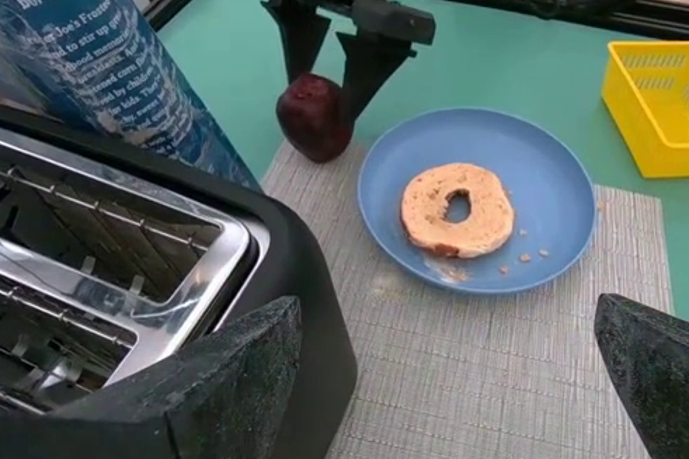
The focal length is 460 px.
To centre the browned bagel at x=455, y=208 by trimming the frame, which side should I trim, right or left? Format: JSON
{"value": "left"}

Cropping away the half of the image with the browned bagel at x=455, y=208, which half would be kept, right or left? Format: JSON
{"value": "left"}

